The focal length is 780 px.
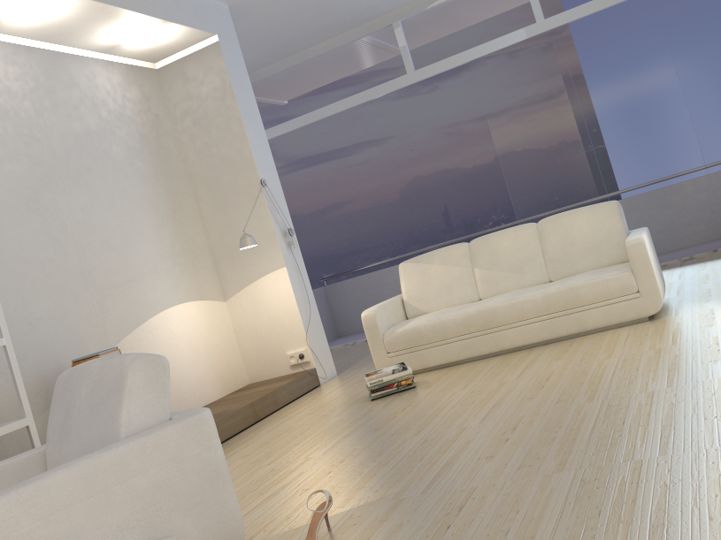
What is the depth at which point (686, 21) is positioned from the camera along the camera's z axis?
25.5ft

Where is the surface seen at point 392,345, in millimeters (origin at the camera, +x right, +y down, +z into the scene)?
(242, 570, 5980)

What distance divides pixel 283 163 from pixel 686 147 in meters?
7.27

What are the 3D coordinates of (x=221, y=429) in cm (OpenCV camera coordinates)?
(-97, 111, 552)

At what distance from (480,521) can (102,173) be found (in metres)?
4.60

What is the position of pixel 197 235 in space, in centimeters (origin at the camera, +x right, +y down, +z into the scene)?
(-147, -31, 708)

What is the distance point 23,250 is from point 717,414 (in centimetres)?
433

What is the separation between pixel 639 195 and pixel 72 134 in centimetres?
555

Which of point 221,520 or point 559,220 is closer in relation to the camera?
point 221,520

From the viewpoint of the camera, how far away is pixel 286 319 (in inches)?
274

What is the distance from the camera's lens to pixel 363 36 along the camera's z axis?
911cm

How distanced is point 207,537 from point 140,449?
39cm

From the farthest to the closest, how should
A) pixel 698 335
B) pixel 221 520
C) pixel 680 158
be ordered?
pixel 680 158 > pixel 698 335 > pixel 221 520

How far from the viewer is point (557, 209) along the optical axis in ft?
27.8

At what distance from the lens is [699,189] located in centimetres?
791

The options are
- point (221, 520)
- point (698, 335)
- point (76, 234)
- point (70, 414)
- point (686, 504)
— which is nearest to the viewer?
point (686, 504)

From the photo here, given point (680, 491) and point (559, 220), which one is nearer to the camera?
point (680, 491)

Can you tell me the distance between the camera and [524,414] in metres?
3.78

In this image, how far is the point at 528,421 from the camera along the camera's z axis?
12.0 ft

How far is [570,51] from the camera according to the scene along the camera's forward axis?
27.0 feet

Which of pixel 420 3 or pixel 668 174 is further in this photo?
pixel 420 3

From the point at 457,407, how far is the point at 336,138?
32.6ft

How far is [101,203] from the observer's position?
606 centimetres
